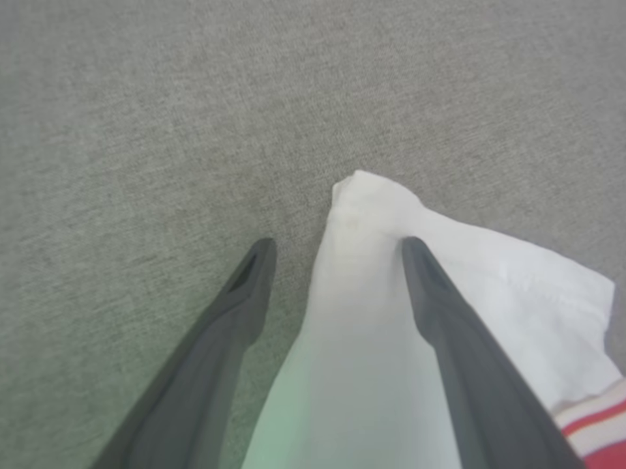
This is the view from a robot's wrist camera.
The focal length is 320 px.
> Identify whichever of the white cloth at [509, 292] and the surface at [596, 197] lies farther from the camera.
The surface at [596, 197].
